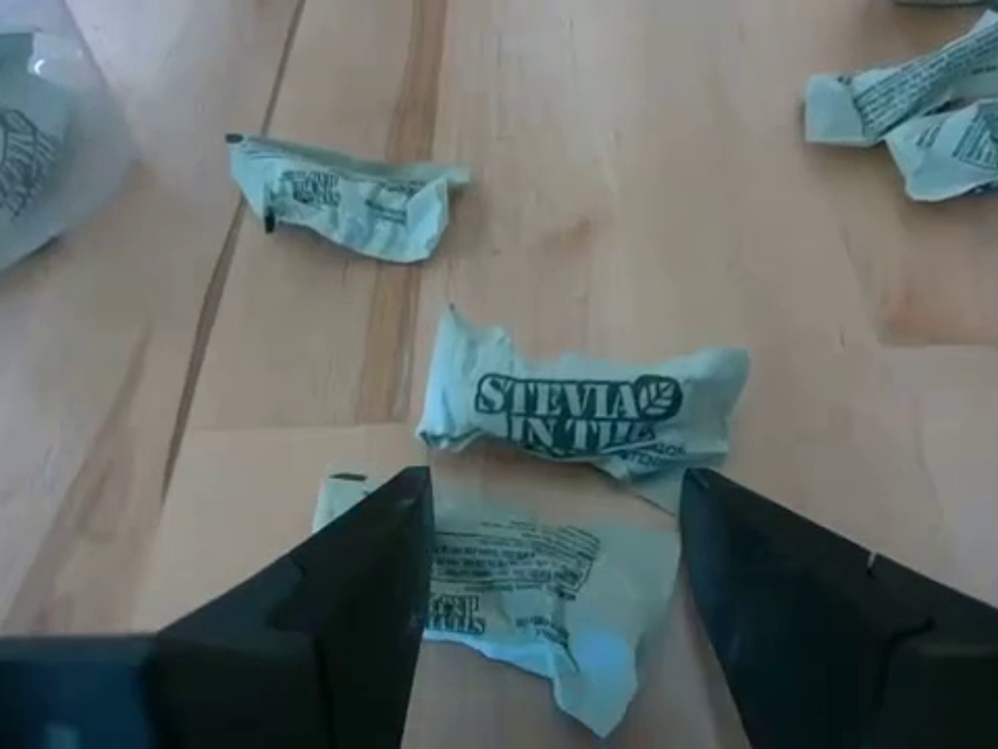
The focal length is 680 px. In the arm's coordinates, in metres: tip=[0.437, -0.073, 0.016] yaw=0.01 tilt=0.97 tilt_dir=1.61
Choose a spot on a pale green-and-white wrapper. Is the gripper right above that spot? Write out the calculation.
Pale green-and-white wrapper: pixel (633, 419)
Going straight down, the gripper lands at: (560, 506)
Gap right in the image ≈ 0.011 m
Gap up in the image ≈ 0.009 m
Image right, in the arm's axes = (cos(yaw), sin(yaw)) = (cos(0.01), sin(0.01)) = (1.000, 0.010)
Image up, in the arm's axes = (-sin(yaw), cos(yaw)) = (-0.010, 1.000)
Move = gap right × image right + gap up × image up = 0.011 × (1.000, 0.010) + 0.009 × (-0.010, 1.000) = (0.011, 0.009) m
New position = tip + move = (0.437, -0.073) + (0.011, 0.009) = (0.448, -0.064) m
Length of the move = √(0.011² + 0.009²) = 0.014 m
Lined up (within 0.02 m)? 0.014 < 0.02, so yes
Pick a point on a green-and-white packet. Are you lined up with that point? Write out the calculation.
Green-and-white packet: pixel (375, 204)
Going straight down, the gripper lands at: (560, 506)
Gap right in the image ≈ -0.035 m
Gap up in the image ≈ 0.064 m
Image right, in the arm's axes = (cos(yaw), sin(yaw)) = (cos(0.01), sin(0.01)) = (1.000, 0.010)
Image up, in the arm's axes = (-sin(yaw), cos(yaw)) = (-0.010, 1.000)
Move = gap right × image right + gap up × image up = -0.035 × (1.000, 0.010) + 0.064 × (-0.010, 1.000) = (-0.036, 0.064) m
New position = tip + move = (0.437, -0.073) + (-0.036, 0.064) = (0.401, -0.009) m
Length of the move = √((-0.036)² + 0.064²) = 0.073 m
Lined up (within 0.02 m)? 0.073 ≥ 0.02, so no
